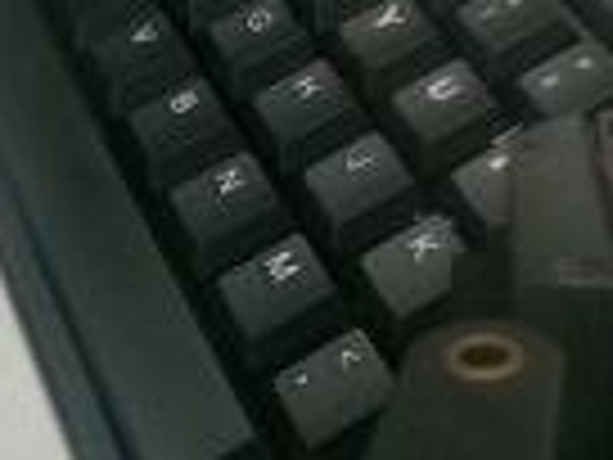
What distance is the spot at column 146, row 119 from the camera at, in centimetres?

The spot at column 146, row 119 sits about 17.0 cm away.

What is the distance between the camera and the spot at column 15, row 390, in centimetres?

Approximately 17.2 cm.

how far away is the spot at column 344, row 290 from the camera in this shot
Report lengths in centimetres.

About 15.0 cm.

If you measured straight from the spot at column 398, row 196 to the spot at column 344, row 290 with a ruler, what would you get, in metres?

Straight line: 0.016 m.

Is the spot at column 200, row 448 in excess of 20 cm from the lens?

no

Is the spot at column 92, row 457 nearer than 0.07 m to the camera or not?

no

